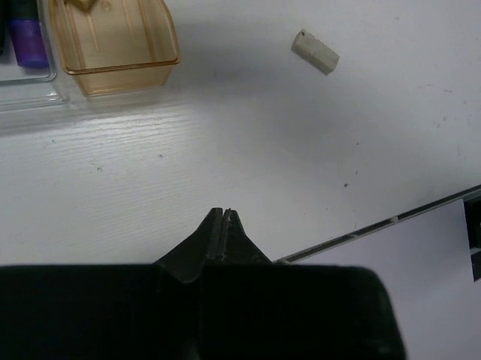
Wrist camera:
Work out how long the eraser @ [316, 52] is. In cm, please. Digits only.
5.6

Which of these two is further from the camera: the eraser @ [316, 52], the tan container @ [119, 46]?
eraser

